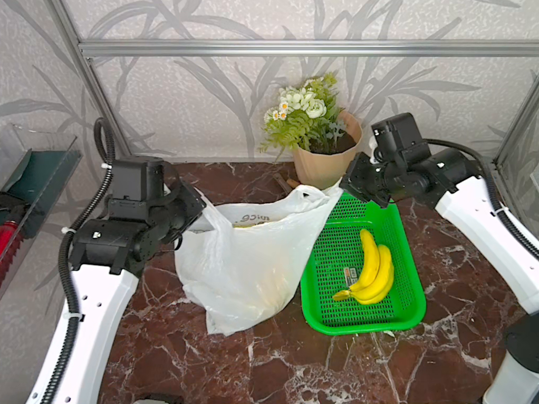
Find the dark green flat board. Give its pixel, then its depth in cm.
(39, 174), 77.8 cm
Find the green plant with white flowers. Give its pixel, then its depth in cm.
(307, 115), 92.6 cm
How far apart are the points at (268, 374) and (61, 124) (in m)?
0.757
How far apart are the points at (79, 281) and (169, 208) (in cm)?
17.4
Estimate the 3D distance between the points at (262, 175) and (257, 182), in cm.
3.2
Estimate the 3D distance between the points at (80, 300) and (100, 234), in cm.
7.7
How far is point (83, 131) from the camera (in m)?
1.018
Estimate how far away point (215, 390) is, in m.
0.810
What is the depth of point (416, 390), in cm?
81.1
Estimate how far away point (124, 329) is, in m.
0.891
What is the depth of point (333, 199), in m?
0.800
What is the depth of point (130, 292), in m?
0.464
